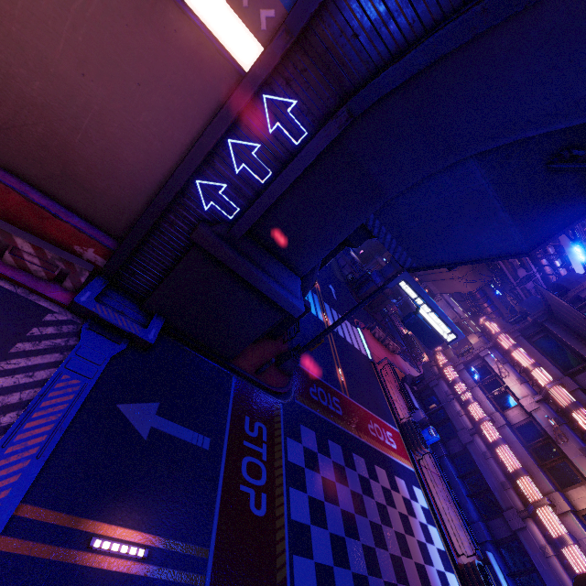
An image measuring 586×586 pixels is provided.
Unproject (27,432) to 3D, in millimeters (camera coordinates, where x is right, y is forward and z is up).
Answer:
(-5436, 5988, -2854)

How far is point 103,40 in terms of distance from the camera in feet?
22.7

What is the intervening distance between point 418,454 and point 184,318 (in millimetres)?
17744

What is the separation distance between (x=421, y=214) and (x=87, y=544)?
12.8 metres

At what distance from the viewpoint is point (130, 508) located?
648cm

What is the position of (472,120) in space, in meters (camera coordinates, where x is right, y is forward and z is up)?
(4.04, 6.57, 3.87)

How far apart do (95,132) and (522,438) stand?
1062 inches

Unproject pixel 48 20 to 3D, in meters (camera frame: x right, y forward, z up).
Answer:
(-5.50, 6.60, 6.14)

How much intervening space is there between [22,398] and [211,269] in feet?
17.8

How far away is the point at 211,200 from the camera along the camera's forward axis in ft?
28.4

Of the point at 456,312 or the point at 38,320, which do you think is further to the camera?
the point at 456,312

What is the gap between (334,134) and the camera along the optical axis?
303 inches

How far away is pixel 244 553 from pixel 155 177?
1068 cm

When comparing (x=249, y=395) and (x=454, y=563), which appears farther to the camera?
(x=454, y=563)

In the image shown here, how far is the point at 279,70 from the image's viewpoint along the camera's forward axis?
7.13 m

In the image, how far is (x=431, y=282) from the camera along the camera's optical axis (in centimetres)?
3791

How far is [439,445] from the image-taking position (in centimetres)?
2175

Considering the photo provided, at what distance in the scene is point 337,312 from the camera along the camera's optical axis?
27.9 m

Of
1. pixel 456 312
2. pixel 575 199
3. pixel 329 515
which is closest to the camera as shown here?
pixel 575 199

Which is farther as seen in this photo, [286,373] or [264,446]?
[286,373]

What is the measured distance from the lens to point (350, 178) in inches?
340

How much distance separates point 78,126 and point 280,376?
1144cm

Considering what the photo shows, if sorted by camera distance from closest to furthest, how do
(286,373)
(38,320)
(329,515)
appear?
1. (38,320)
2. (329,515)
3. (286,373)
